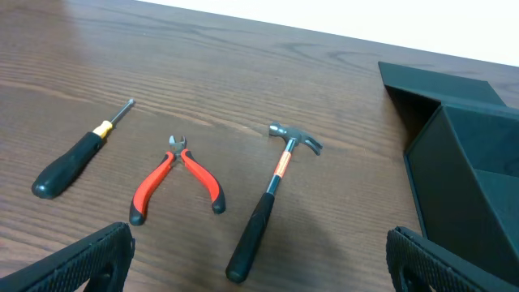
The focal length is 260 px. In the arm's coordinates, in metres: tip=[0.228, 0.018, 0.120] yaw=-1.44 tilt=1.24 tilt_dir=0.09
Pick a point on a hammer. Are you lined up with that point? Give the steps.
Hammer: at (293, 135)
Going straight down, the gripper lands: below the picture
Offset right in the picture ≈ 0.051 m
Offset up in the picture ≈ 0.186 m
Picture right, in the arm's axes = (cos(yaw), sin(yaw)) = (cos(-1.44), sin(-1.44)) = (0.130, -0.991)
Picture up, in the arm's axes = (-sin(yaw), cos(yaw)) = (0.991, 0.130)
Move = offset right × picture right + offset up × picture up = 0.051 × (0.130, -0.991) + 0.186 × (0.991, 0.130) = (0.191, -0.026) m
New position = tip + move = (0.228, 0.018) + (0.191, -0.026) = (0.419, -0.008) m
Distance to move = √(0.191² + (-0.026)²) = 0.193 m
Lined up (within 0.02 m)? 0.193 ≥ 0.02, so no
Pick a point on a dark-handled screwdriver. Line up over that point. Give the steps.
Dark-handled screwdriver: at (57, 178)
Going straight down, the gripper lands: below the picture
Offset right in the picture ≈ -0.171 m
Offset up in the picture ≈ 0.100 m
Picture right, in the arm's axes = (cos(yaw), sin(yaw)) = (cos(-1.44), sin(-1.44)) = (0.130, -0.991)
Picture up, in the arm's axes = (-sin(yaw), cos(yaw)) = (0.991, 0.130)
Move = offset right × picture right + offset up × picture up = -0.171 × (0.130, -0.991) + 0.100 × (0.991, 0.130) = (0.077, 0.182) m
New position = tip + move = (0.228, 0.018) + (0.077, 0.182) = (0.305, 0.200) m
Distance to move = √(0.077² + 0.182²) = 0.198 m
Lined up to begin with (within 0.02 m)? 0.198 ≥ 0.02, so no
